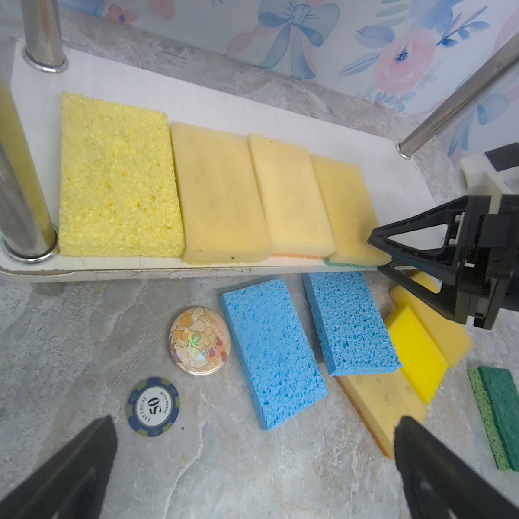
How far to the left or right of where the gripper is pointing is the orange-yellow sponge at pixel (120, 204) (cm)?
Answer: 8.9 cm left
Robot self-check: advance 30 cm in gripper direction; still short of the green sponge at pixel (481, 395)?
Answer: no
How far back from the lens is the orange-yellow sponge at pixel (120, 204) (cm)?
Answer: 19.9 cm
From the tips of the fingers, how far is it to the blue poker chip (cm)?
Answer: 16.4 cm
Operator here: in the gripper camera, should I jog up or down to aim at the orange-yellow sponge at pixel (120, 204)?
Answer: up
Relative to the hand, does the green sponge at pixel (481, 395) fall on the left or right?
Answer: right
